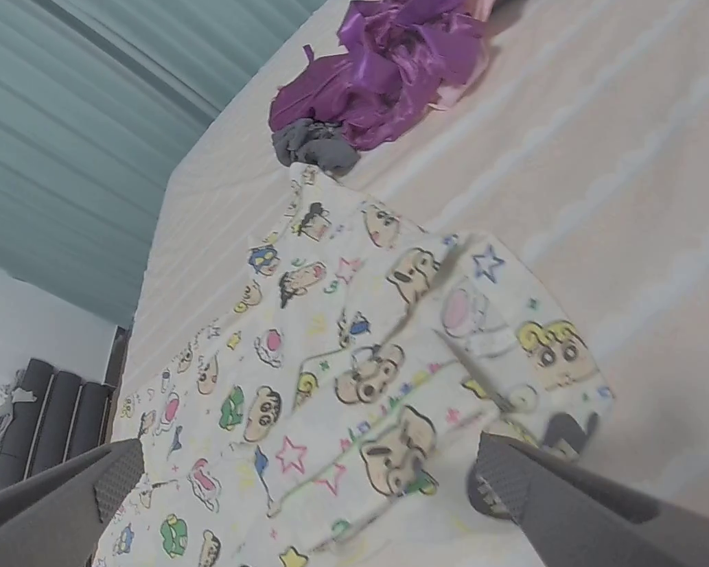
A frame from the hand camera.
| farther object (pixel [379, 93] | pixel [522, 491]) | Pixel [379, 93]. |
| depth at pixel [163, 443] | 404 mm. |
| pixel [121, 160] vs pixel [217, 16] nearer | Pixel [217, 16]. |
| depth of pixel [264, 421] | 299 mm. |
| estimated depth of pixel [390, 541] | 176 mm. |
| distance between pixel [121, 160] and pixel [264, 421] | 1745 mm. |
